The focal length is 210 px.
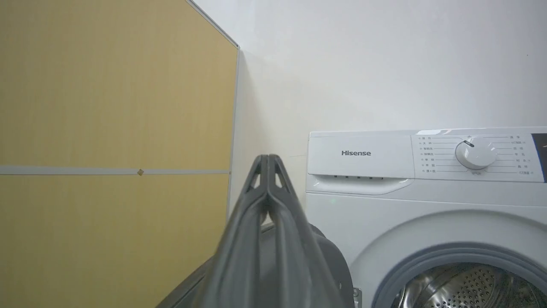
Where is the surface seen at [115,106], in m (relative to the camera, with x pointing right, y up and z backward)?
(-0.437, 0.118, -0.574)

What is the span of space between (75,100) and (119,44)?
0.20m

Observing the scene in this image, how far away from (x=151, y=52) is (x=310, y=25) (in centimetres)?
69.6

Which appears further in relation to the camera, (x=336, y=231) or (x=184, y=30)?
(x=184, y=30)

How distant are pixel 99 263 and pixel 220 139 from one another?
0.62 meters

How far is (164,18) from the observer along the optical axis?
69.5 centimetres

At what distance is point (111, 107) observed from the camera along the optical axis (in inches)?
22.16

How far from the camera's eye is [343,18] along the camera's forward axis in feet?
3.00

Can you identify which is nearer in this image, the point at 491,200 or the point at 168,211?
the point at 491,200

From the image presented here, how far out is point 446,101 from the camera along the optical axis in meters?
0.75

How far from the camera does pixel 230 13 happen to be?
1.13m

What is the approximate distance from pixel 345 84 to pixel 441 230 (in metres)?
0.67

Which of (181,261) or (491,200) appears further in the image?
(181,261)

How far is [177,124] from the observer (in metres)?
0.77

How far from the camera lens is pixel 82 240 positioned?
513 mm

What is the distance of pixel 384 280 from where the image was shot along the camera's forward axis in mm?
391

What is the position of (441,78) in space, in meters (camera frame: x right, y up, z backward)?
(0.637, 0.263, -0.764)

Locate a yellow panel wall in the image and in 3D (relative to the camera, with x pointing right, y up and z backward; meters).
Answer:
[114,128], at (-0.440, 0.056, -0.576)
